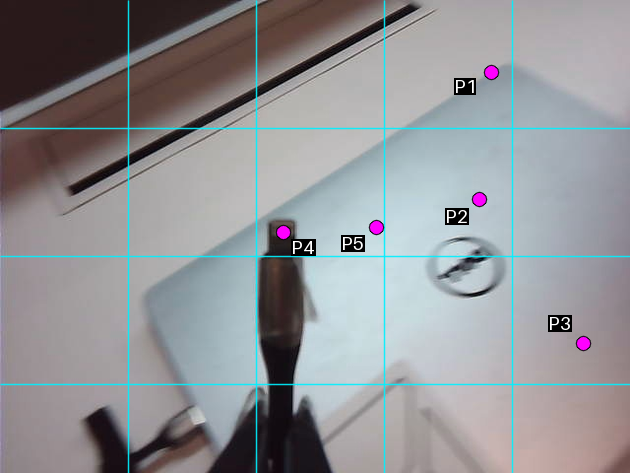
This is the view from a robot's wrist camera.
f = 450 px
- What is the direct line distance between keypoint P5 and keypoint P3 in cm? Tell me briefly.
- Roughly 12.9 cm.
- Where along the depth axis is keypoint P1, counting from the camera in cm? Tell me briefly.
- 35.7 cm, roughly.
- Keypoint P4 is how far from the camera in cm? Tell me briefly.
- Roughly 9.4 cm.
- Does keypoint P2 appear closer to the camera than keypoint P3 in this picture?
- No.
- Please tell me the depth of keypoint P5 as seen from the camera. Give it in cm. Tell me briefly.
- Around 28.5 cm.
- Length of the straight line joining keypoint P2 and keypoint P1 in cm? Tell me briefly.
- Just about 13.1 cm.
